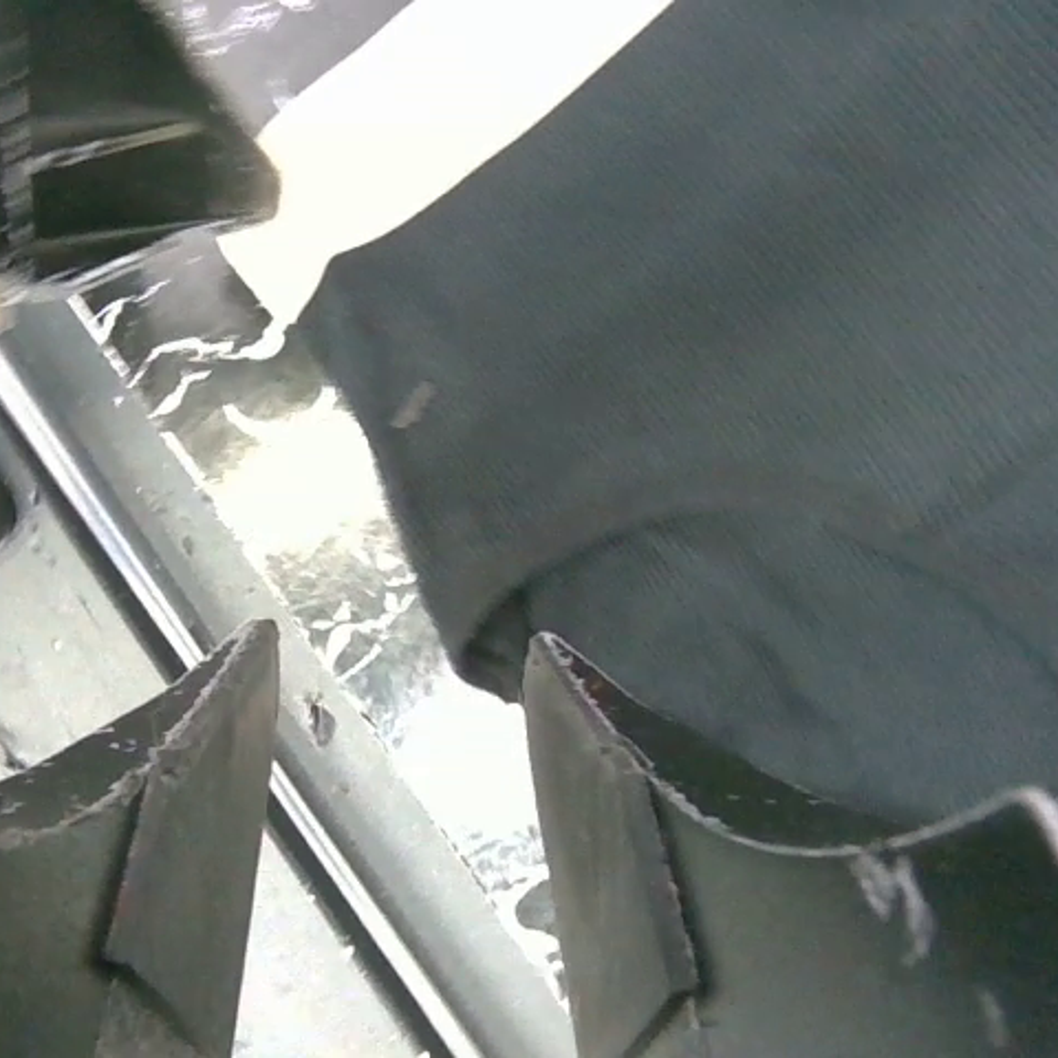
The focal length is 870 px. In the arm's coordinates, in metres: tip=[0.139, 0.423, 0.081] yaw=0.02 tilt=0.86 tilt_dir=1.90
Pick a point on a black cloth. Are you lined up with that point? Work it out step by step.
Black cloth: pixel (719, 386)
Going straight down, the gripper lands at: (489, 600)
Gap right in the image ≈ 0.053 m
Gap up in the image ≈ 0.049 m
Image right, in the arm's axes = (cos(yaw), sin(yaw)) = (cos(0.02), sin(0.02)) = (1.000, 0.020)
Image up, in the arm's axes = (-sin(yaw), cos(yaw)) = (-0.020, 1.000)
Move = gap right × image right + gap up × image up = 0.053 × (1.000, 0.020) + 0.049 × (-0.020, 1.000) = (0.052, 0.050) m
New position = tip + move = (0.139, 0.423) + (0.052, 0.050) = (0.191, 0.473) m
Distance to move = √(0.052² + 0.050²) = 0.072 m
Lined up (within 0.02 m)? 0.072 ≥ 0.02, so no
